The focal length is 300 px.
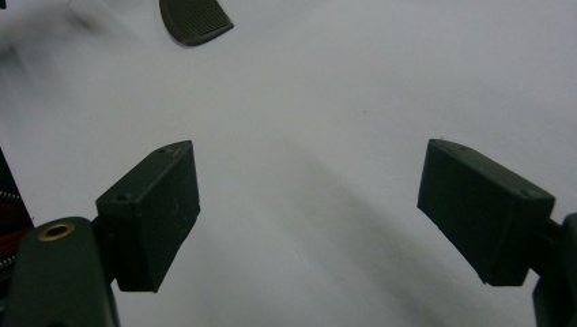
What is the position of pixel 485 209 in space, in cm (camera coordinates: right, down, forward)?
(5.1, 1.2, 7.6)

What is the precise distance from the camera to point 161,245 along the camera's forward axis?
76 millimetres

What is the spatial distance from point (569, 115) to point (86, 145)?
0.294 metres

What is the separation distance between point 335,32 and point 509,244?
182mm

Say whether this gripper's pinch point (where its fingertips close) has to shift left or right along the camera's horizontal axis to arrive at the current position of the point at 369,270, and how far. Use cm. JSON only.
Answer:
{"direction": "right", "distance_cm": 2.7}

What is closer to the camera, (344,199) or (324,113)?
(344,199)

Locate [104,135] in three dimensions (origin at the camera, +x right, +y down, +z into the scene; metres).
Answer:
(-0.135, -0.020, 0.216)

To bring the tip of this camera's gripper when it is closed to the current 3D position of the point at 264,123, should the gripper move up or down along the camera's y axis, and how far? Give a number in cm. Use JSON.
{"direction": "up", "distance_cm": 3.1}

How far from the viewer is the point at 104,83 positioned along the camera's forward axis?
249 millimetres

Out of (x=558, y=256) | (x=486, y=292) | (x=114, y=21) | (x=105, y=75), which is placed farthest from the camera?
(x=114, y=21)

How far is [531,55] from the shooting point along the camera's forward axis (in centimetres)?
16.3

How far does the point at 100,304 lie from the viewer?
0.048 m

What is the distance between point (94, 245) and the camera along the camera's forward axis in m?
0.061

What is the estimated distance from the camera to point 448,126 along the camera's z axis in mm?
155

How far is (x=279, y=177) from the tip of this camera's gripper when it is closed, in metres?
0.053

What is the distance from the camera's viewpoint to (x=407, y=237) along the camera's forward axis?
0.436ft

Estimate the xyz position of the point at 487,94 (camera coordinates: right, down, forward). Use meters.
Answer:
(0.108, -0.037, 0.158)

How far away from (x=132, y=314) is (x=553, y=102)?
23.4cm

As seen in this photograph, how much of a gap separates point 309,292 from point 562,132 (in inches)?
5.50

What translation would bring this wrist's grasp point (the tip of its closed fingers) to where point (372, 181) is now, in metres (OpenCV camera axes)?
(0.034, 0.003, 0.038)

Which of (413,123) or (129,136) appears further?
(129,136)

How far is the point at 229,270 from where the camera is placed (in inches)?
5.72

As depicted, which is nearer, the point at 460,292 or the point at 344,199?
the point at 460,292

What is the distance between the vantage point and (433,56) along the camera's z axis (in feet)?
0.589

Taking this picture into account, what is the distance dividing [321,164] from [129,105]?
0.160 m

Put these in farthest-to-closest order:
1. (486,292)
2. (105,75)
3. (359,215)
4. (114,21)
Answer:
(114,21) > (105,75) > (359,215) > (486,292)

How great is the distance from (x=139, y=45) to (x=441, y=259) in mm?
284
